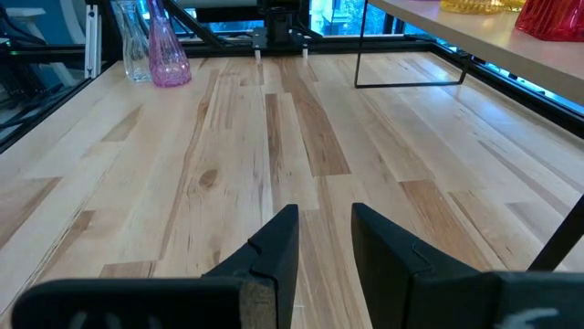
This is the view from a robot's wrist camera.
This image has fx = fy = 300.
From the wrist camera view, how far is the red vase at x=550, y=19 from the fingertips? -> 235 mm
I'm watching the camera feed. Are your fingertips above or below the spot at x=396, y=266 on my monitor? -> above
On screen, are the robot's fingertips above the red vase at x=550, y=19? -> no
